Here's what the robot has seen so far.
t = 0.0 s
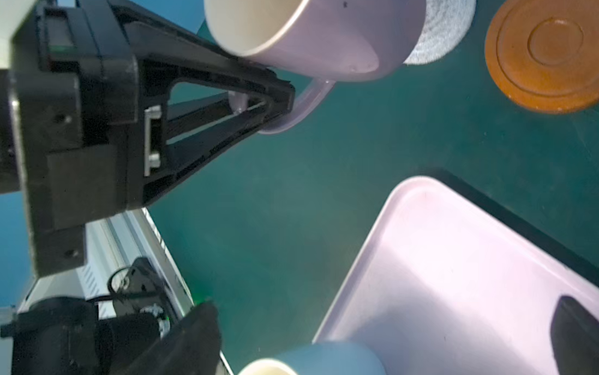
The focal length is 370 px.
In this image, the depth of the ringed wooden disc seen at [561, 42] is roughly 24.1 cm.
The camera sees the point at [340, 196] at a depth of 36.9 cm.
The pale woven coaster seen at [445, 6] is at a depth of 30.7 cm.
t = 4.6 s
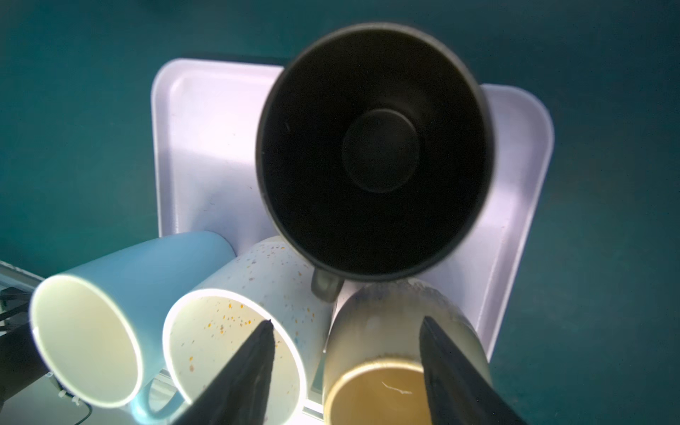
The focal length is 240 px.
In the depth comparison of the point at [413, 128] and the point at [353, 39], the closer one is the point at [353, 39].
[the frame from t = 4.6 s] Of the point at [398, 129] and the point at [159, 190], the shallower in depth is the point at [398, 129].
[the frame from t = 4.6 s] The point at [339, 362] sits 13.1 cm from the camera.
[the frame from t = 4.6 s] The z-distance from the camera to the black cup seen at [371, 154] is 18.3 cm.
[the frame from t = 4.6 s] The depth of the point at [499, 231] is 17.8 cm.
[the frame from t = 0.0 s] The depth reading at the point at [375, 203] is 34.3 cm.
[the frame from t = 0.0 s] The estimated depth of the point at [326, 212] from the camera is 37.8 cm.
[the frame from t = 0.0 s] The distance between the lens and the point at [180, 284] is 50.2 cm.
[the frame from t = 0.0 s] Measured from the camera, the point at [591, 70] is 22.5 cm away.
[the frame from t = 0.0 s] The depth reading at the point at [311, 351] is 28.0 cm.
